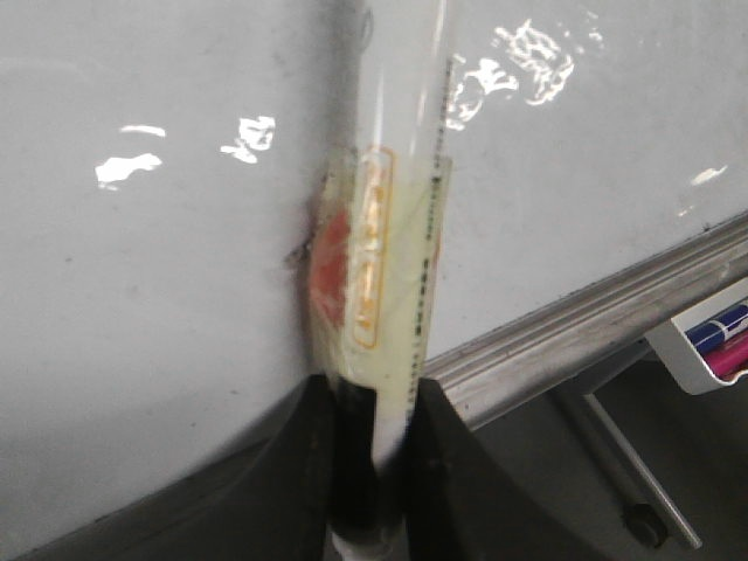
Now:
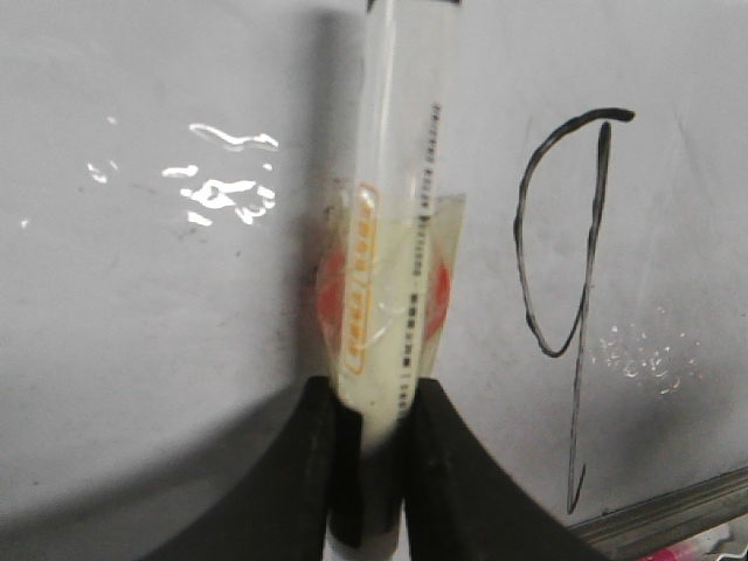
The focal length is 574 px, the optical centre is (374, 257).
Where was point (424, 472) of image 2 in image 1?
on the gripper
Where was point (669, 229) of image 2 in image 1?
out of view
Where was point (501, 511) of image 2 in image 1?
on the gripper
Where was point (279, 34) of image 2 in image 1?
out of view
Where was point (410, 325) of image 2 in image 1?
moved
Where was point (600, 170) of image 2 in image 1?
out of view
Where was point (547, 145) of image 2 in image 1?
out of view
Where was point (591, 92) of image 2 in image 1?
out of view
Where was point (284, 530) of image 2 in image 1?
on the gripper
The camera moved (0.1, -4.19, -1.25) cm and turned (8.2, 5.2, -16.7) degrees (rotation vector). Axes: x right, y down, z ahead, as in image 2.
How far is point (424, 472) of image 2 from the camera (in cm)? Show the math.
In image 1: it moves with the camera, so can't triangulate
Depth ≈ 8.9 cm
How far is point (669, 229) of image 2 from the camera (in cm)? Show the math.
In image 1: out of view, so can't triangulate
Depth ≈ 18.0 cm
